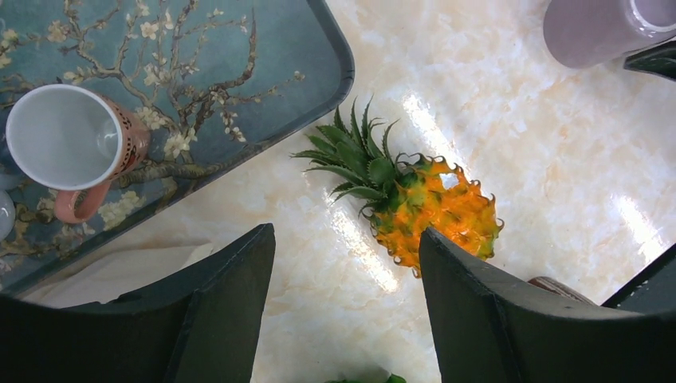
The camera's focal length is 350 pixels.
In the wrist camera image, does the blue-green floral tray at (229, 71) need to be moved right or left to be at the terracotta mug at (78, 139)? Left
Which way must the pineapple at (409, 205) move to reach the terracotta mug at (78, 139), left or right? Left
Down or up in the picture: which way must the pineapple at (409, 205) go to end up at the terracotta mug at (78, 139)? Up
